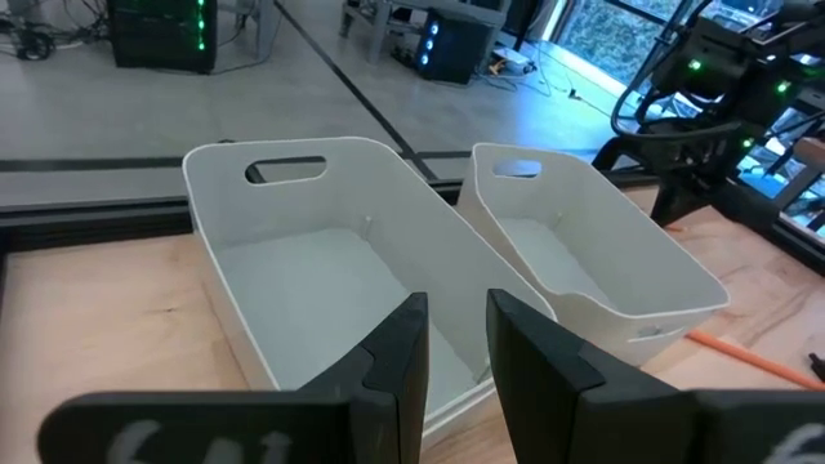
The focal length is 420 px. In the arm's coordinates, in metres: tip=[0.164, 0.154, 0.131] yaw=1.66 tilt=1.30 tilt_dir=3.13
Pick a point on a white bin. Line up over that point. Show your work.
White bin: pixel (628, 290)
Spot straight below the gripper: below the image
Offset right in the image ~ 0.228 m
Offset up in the image ~ 0.196 m
Image right, in the arm's axes = (cos(yaw), sin(yaw)) = (cos(1.66), sin(1.66)) = (-0.089, 0.996)
Image up, in the arm's axes = (-sin(yaw), cos(yaw)) = (-0.996, -0.089)
Move = offset right * image right + offset up * image up = 0.228 * (-0.089, 0.996) + 0.196 * (-0.996, -0.089) = (-0.216, 0.210) m
New position = tip + move = (0.164, 0.154) + (-0.216, 0.210) = (-0.052, 0.364) m
Length of the move = sqrt((-0.216)**2 + 0.210**2) = 0.301 m
Already lined up (within 0.02 m)? 0.301 >= 0.02, so no
